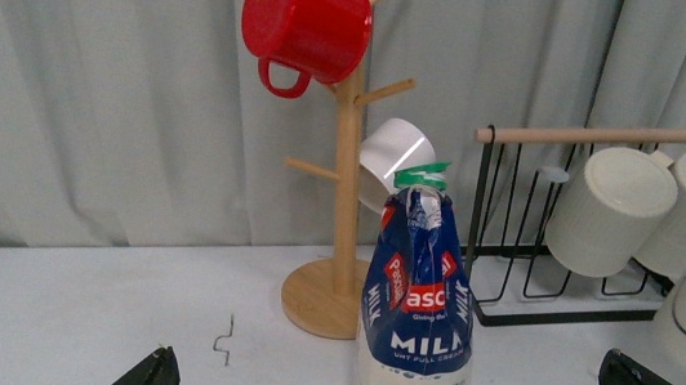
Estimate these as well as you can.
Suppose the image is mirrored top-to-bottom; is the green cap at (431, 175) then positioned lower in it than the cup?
no
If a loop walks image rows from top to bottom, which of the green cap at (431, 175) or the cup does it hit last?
the green cap
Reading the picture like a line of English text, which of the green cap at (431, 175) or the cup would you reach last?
the green cap
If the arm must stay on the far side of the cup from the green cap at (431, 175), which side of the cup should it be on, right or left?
left
